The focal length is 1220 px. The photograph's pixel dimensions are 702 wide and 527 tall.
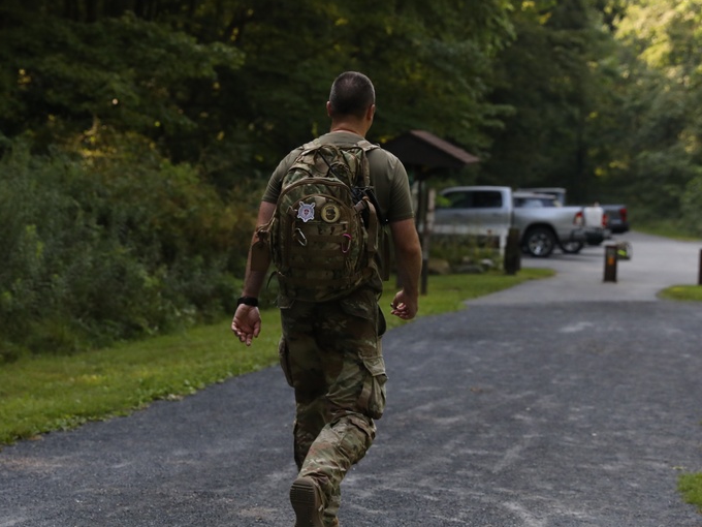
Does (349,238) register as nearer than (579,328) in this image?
Yes

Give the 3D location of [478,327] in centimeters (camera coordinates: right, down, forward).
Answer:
(163, 81, 1573)

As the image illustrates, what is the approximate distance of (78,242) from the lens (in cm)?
1430

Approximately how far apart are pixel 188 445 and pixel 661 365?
6.36 m

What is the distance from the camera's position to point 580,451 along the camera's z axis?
7989 millimetres

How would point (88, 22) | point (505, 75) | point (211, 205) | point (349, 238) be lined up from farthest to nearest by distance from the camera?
point (505, 75)
point (88, 22)
point (211, 205)
point (349, 238)

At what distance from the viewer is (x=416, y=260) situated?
5.35m

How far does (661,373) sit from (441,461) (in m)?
5.19

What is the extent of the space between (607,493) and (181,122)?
1462 cm

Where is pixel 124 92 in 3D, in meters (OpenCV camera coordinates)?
(-3.46, -2.61, 18.53)

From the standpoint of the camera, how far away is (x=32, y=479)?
660 centimetres

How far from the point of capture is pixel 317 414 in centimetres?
555

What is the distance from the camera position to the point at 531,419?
9.17m

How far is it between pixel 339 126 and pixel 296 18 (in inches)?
769

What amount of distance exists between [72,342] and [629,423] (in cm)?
607

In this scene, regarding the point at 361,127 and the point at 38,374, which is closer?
the point at 361,127

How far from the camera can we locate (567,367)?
12.2 meters

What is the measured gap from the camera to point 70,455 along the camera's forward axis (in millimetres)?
7372

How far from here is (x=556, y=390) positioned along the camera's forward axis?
10699 millimetres

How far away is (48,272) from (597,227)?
2924cm

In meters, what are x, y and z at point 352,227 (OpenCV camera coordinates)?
(0.01, -0.15, 5.14)

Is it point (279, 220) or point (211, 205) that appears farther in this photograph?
point (211, 205)

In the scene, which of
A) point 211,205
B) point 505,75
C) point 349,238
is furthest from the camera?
point 505,75
